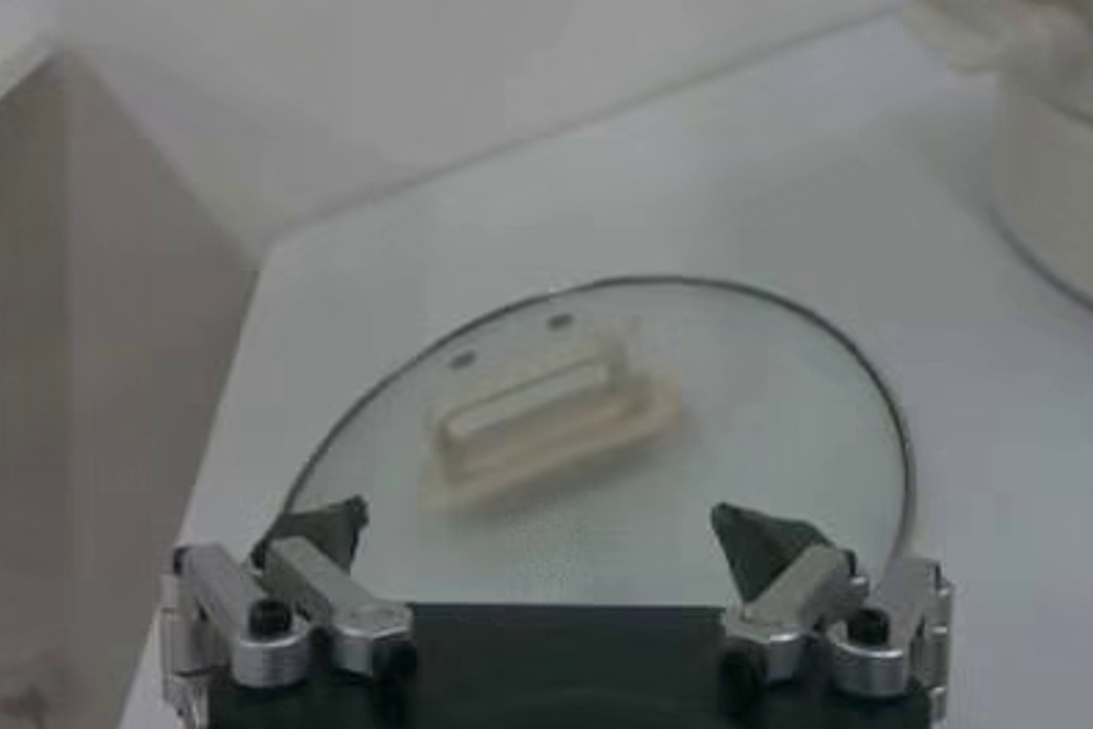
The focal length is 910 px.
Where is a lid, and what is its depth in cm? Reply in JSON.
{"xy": [636, 399], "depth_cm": 37.1}
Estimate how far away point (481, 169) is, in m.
0.684
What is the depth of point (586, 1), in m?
0.644
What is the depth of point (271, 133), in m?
0.684
